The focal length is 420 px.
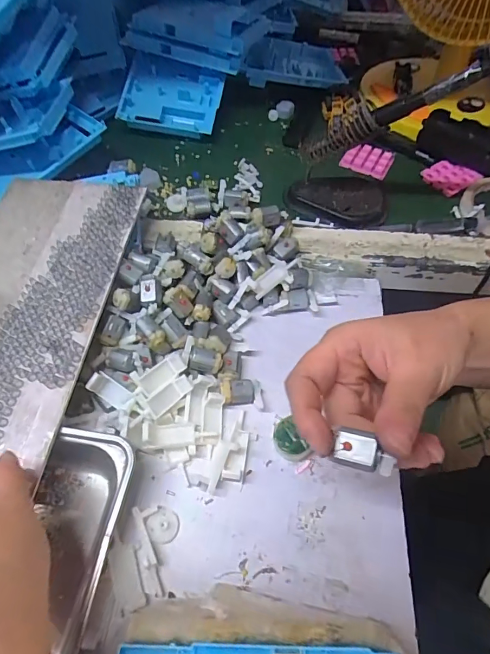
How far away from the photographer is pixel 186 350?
1.199 feet

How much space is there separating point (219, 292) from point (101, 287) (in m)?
0.107

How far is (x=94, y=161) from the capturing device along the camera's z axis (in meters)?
0.557

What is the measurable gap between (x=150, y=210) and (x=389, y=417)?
0.381 metres

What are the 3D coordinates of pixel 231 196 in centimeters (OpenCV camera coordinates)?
(-1.5, -15.0, 48.1)

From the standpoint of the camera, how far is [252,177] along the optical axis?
517mm

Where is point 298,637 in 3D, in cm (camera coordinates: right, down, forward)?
(3.2, 18.3, 24.6)

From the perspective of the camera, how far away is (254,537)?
0.312 meters

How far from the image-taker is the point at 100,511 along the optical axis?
31.5 cm

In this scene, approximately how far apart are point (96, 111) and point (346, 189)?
37.4cm

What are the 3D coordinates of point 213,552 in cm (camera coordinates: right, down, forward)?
(-2.3, 16.6, 30.6)

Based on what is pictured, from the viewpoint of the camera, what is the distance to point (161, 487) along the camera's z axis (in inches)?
12.97

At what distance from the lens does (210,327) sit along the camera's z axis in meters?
0.392

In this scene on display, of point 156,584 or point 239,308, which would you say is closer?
point 156,584

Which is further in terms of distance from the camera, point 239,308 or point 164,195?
point 164,195

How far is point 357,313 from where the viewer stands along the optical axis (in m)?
0.419

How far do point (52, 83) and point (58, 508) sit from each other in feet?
1.540

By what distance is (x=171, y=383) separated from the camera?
13.94 inches

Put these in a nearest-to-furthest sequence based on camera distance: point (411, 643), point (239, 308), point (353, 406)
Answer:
point (353, 406) < point (411, 643) < point (239, 308)

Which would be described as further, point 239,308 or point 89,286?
point 239,308

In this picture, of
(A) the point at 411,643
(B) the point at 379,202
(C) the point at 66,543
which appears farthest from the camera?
(B) the point at 379,202

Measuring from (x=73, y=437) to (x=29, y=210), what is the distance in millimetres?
239

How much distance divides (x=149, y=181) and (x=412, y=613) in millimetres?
490
